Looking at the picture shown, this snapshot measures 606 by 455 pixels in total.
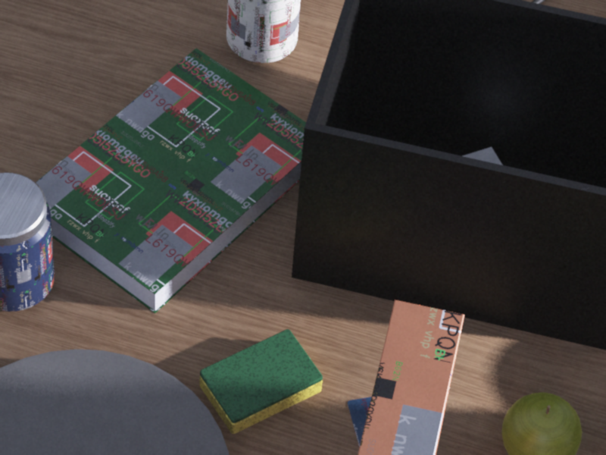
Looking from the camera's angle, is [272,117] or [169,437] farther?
[272,117]

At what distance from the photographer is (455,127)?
2049 mm

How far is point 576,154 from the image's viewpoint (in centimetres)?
203.7

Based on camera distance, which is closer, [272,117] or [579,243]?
[579,243]

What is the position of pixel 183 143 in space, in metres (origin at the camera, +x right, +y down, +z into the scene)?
(-0.114, -0.080, 2.023)

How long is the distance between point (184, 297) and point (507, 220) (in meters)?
0.32

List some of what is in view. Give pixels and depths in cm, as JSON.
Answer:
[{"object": "book", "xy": [174, 178], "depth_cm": 199.7}]

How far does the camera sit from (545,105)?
78.49 inches

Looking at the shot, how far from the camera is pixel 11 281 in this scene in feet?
6.20

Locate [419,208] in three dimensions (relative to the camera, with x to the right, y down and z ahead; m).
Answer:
(0.102, -0.016, 1.848)

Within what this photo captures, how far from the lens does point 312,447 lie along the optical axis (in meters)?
1.87

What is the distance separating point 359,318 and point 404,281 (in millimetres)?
55

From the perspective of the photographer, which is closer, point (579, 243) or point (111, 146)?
point (579, 243)

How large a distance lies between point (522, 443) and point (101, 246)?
429 mm

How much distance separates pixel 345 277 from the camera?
1.95 metres

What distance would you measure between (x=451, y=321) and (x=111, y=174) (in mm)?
506

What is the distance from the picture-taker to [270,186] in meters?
2.00

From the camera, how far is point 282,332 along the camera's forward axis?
1908 mm
